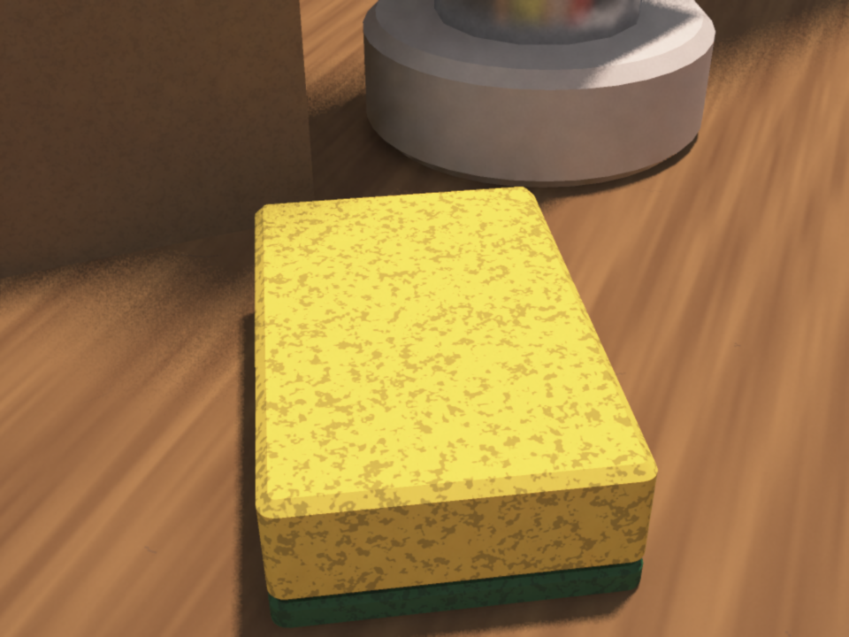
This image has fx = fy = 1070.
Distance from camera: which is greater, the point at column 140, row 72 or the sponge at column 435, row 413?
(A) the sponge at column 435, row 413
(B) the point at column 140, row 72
B
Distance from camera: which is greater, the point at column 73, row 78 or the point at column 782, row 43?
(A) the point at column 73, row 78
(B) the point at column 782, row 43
B
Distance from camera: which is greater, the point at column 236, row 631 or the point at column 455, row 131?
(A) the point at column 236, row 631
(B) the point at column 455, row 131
B
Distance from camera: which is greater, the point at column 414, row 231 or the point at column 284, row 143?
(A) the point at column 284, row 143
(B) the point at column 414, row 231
A
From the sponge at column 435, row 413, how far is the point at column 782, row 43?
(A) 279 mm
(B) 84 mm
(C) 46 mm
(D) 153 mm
A
